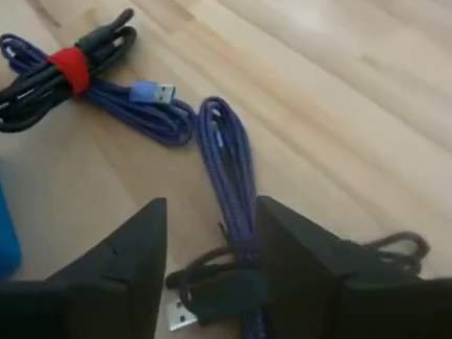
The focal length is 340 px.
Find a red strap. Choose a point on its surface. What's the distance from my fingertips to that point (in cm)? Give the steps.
Where the fingertips would meet: pixel (214, 210), depth ≈ 10.9 cm
Red strap: pixel (65, 68), depth ≈ 20.4 cm
Forward = object depth − fingertip depth = 20.4 − 10.9 = 9.5 cm
Right of the fingertips ≈ -8.1 cm
Down from the fingertips ≈ -7.0 cm
Total distance = √(forward² + right² + down²) = √(9.5² + (-8.1)² + (-7.0)²) = 14.3 cm
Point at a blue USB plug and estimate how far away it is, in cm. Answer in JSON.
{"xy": [155, 93], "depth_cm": 20.7}
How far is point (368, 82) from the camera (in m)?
0.20
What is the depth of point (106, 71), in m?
0.25
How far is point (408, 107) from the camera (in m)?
0.19
